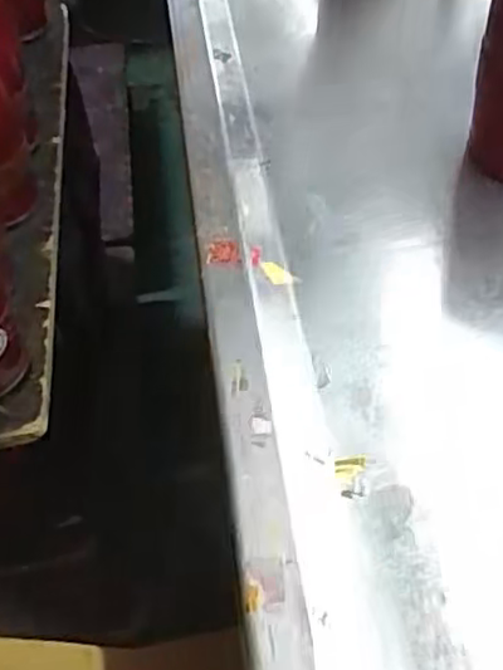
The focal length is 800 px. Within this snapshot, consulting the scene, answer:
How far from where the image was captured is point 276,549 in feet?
1.042

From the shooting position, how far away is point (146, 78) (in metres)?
1.877

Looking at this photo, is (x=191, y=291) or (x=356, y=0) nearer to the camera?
(x=356, y=0)

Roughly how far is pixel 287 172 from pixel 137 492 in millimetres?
336

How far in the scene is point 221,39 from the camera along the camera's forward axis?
0.572 metres

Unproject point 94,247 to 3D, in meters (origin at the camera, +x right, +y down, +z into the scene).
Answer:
(-0.191, -0.109, 1.000)

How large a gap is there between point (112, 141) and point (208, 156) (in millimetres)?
1029

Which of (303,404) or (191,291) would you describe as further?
(191,291)

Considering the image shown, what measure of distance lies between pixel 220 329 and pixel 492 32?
0.229 meters

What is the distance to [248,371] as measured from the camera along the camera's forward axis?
37.6 centimetres

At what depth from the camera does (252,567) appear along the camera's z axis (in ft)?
1.028

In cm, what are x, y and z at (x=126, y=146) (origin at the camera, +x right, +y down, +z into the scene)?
(-22.8, -34.6, 147.0)

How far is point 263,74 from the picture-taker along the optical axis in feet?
2.022

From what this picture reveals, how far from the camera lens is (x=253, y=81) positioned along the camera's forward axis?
2.038 feet

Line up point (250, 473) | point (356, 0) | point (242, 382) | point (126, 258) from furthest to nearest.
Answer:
1. point (126, 258)
2. point (356, 0)
3. point (242, 382)
4. point (250, 473)

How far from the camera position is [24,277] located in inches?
26.72

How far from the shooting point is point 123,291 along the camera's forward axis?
4.349ft

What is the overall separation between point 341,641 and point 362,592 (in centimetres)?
2.1

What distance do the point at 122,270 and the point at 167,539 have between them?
63.9 centimetres

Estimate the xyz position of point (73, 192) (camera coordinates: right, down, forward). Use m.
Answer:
(-0.217, -0.175, 0.994)

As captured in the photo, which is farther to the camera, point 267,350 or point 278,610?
point 267,350

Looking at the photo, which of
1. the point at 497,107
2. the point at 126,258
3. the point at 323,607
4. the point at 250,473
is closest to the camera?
the point at 323,607

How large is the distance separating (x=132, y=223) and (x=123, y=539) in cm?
73.8
